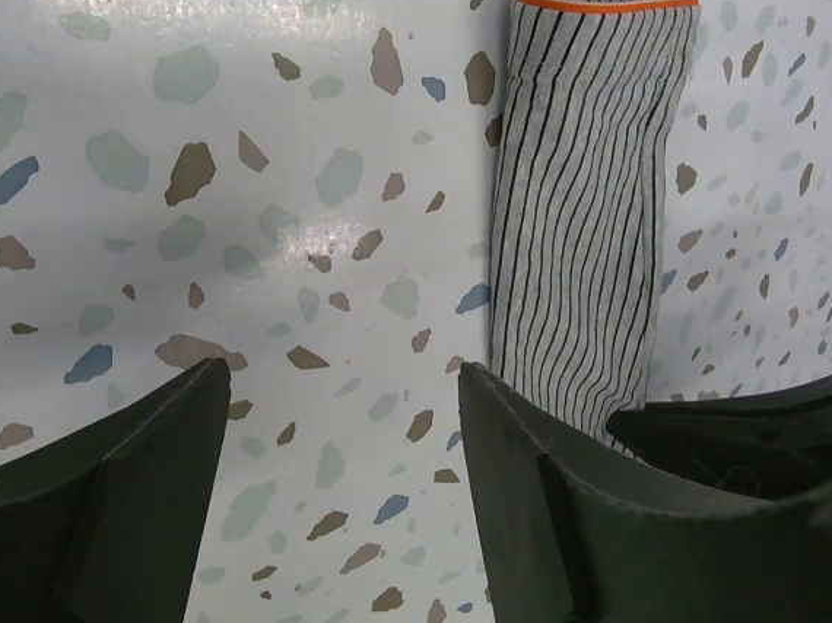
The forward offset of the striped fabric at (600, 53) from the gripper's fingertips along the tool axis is 12.7 cm.
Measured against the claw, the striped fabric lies right.
